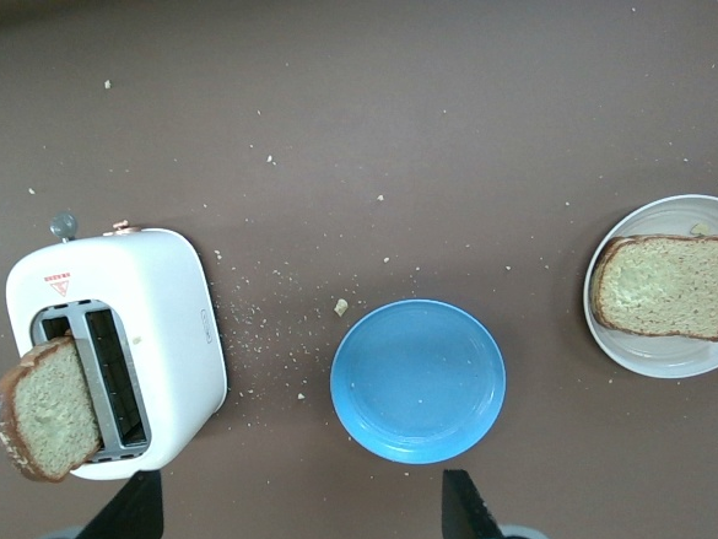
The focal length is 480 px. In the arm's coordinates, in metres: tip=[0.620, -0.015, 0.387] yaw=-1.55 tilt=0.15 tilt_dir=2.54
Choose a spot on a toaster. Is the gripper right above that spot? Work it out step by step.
Toaster: pixel (129, 294)
Where the gripper would land: (355, 281)
Offset right in the image ~ -0.187 m
Offset up in the image ~ 0.018 m, ignoring height (the point only appears below the landing spot because of the viewpoint)
Image right, in the arm's axes = (cos(yaw), sin(yaw)) = (cos(-1.55), sin(-1.55)) = (0.021, -1.000)
Image up, in the arm's axes = (-sin(yaw), cos(yaw)) = (1.000, 0.021)
Move = offset right * image right + offset up * image up = -0.187 * (0.021, -1.000) + 0.018 * (1.000, 0.021) = (0.014, 0.187) m
New position = tip + move = (0.620, -0.015) + (0.014, 0.187) = (0.634, 0.172) m
Length of the move = sqrt(0.014**2 + 0.187**2) = 0.188 m
Lined up (within 0.02 m)? 0.188 >= 0.02, so no
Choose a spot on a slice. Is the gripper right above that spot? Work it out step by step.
Slice: pixel (42, 405)
Where the gripper would land: (355, 281)
Offset right in the image ~ -0.245 m
Offset up in the image ~ -0.065 m
Image right, in the arm's axes = (cos(yaw), sin(yaw)) = (cos(-1.55), sin(-1.55)) = (0.021, -1.000)
Image up, in the arm's axes = (-sin(yaw), cos(yaw)) = (1.000, 0.021)
Move = offset right * image right + offset up * image up = -0.245 * (0.021, -1.000) + (-0.065) * (1.000, 0.021) = (-0.070, 0.244) m
New position = tip + move = (0.620, -0.015) + (-0.070, 0.244) = (0.550, 0.229) m
Length of the move = sqrt((-0.070)**2 + 0.244**2) = 0.254 m
Lined up (within 0.02 m)? 0.254 >= 0.02, so no
